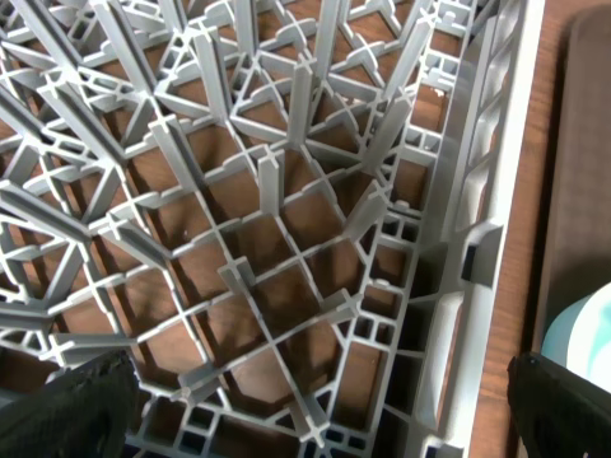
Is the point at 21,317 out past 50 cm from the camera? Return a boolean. False
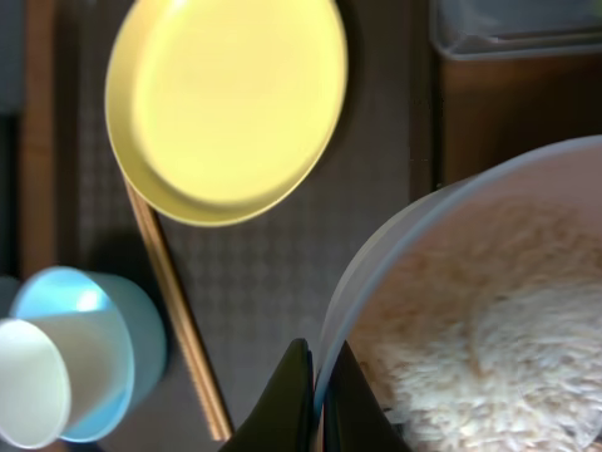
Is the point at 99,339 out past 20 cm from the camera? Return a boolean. True
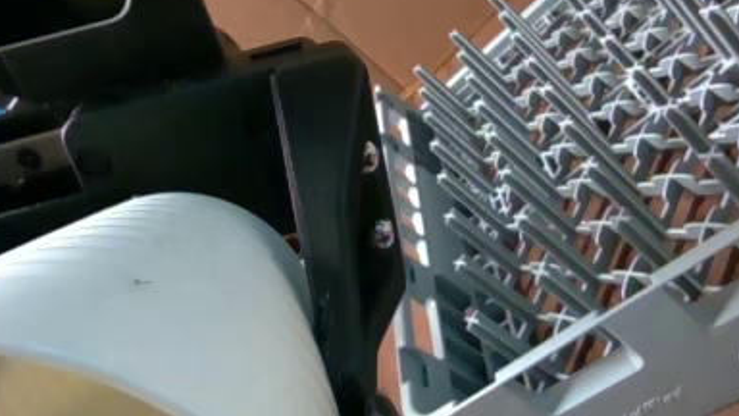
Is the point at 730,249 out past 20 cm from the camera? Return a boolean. True
